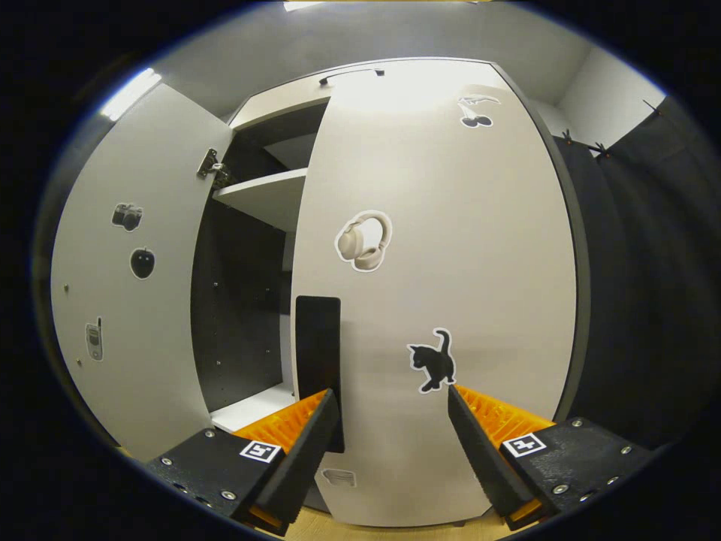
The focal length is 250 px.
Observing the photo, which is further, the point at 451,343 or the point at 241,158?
the point at 241,158

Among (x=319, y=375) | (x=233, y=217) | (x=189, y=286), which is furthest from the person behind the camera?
(x=233, y=217)

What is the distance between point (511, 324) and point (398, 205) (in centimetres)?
14.1

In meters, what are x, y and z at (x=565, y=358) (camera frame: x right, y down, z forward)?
(0.169, 0.083, 0.133)

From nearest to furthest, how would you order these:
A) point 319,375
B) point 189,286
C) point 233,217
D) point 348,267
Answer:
point 319,375 < point 348,267 < point 189,286 < point 233,217

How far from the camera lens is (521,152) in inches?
6.66

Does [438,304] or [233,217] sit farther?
[233,217]

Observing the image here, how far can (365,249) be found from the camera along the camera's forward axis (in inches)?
7.47

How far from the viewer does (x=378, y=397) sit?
170mm

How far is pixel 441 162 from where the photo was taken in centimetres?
18.8

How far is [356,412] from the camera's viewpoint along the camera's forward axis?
0.172m

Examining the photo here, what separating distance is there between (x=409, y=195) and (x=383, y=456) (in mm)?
270

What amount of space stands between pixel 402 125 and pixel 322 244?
164 mm

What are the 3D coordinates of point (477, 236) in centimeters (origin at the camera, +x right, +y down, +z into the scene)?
(9.0, -3.1, 17.0)

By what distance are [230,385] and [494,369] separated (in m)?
0.450

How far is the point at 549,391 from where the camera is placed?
0.429ft

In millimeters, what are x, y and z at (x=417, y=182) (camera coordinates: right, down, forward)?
(47, -87, 190)

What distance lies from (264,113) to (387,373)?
0.452m

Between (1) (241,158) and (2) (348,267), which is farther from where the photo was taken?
(1) (241,158)

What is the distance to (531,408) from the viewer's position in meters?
0.133

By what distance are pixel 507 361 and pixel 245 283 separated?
0.460m

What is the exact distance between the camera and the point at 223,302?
0.382 m

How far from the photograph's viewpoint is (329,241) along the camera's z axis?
0.199 meters
